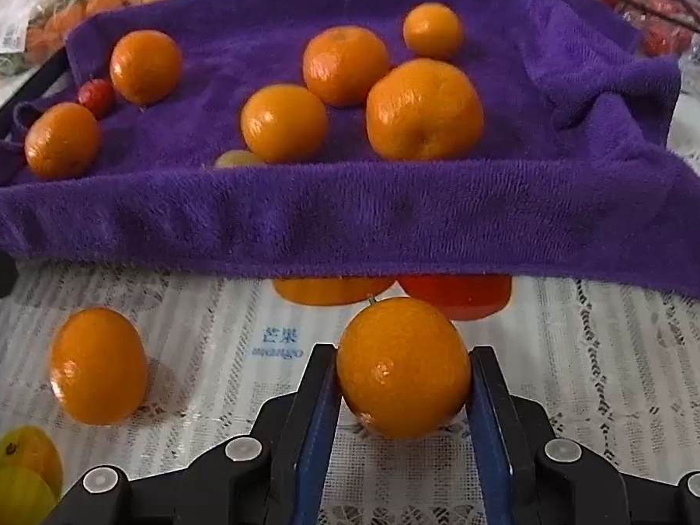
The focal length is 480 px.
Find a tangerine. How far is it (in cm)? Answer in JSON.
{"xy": [403, 366], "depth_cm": 10.1}
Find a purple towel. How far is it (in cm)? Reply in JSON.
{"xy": [331, 213], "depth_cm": 14.5}
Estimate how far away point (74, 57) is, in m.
0.259
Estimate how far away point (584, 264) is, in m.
0.150
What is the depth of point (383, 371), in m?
0.101
